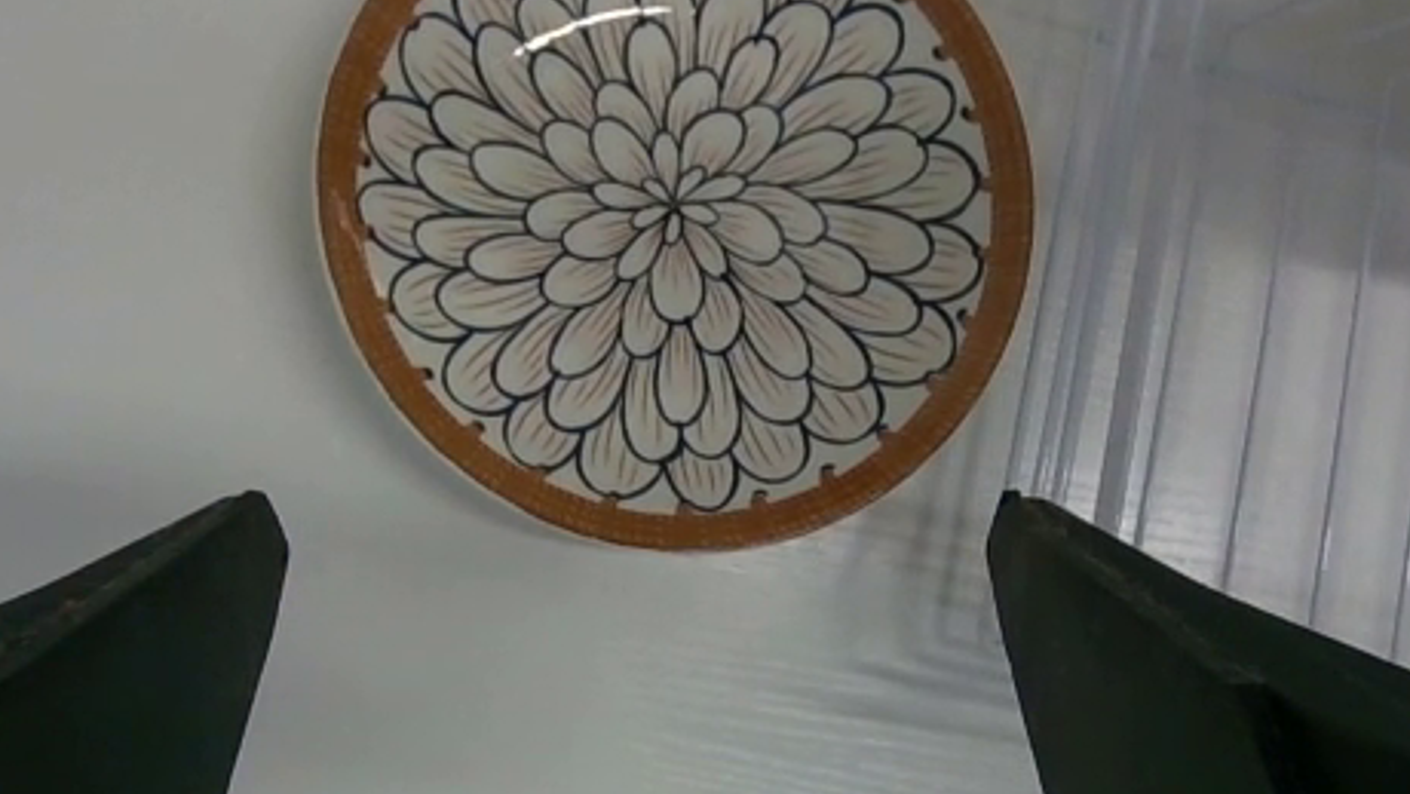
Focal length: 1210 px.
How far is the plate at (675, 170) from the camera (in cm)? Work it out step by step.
Physical span ≈ 20.2 cm
Edge pixels: (320, 194), (1031, 194)
Span in pixels = 1031 − 320 = 711 px
Depth = focal length × physical span ÷ span in pixels = 1210 × 20.2 ÷ 711 = 34.4 cm
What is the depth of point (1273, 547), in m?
0.390
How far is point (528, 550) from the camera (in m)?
0.355
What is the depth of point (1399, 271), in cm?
40.8
